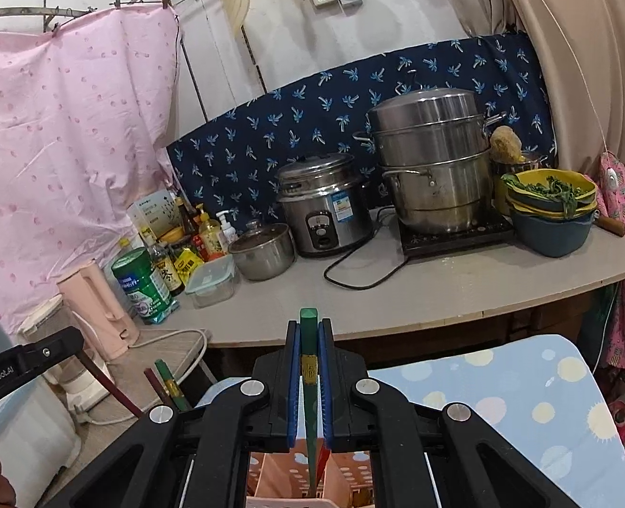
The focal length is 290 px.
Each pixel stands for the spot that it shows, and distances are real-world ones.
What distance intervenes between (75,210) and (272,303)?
0.654m

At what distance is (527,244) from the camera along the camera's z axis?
54.1 cm

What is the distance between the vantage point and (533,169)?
0.572 metres

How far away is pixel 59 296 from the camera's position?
0.461 meters

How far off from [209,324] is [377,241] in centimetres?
50.7

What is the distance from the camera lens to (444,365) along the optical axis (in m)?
0.408

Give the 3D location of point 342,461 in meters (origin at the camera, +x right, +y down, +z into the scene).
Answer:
(0.030, 0.204, 0.236)

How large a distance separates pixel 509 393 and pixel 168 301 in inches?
33.75

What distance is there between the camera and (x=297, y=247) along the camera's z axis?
2.836 feet

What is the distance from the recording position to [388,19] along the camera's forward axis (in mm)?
787

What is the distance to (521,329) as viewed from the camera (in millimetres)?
580

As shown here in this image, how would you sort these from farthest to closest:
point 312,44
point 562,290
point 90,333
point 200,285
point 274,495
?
point 312,44 > point 200,285 > point 90,333 > point 562,290 > point 274,495

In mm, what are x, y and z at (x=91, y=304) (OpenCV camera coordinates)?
(-523, 118, 547)

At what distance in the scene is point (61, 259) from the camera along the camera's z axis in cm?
60.1

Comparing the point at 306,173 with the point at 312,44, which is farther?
the point at 312,44

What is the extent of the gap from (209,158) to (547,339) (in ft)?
3.876

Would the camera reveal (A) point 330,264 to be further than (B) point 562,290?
Yes

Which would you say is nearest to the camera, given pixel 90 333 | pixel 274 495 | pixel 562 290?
pixel 274 495

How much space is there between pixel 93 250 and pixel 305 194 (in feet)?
2.198

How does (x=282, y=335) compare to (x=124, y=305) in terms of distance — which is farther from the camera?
(x=124, y=305)

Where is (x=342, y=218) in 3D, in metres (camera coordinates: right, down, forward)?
(0.080, -0.093, 0.767)

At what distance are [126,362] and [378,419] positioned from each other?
0.713 meters

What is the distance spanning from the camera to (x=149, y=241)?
0.844 meters
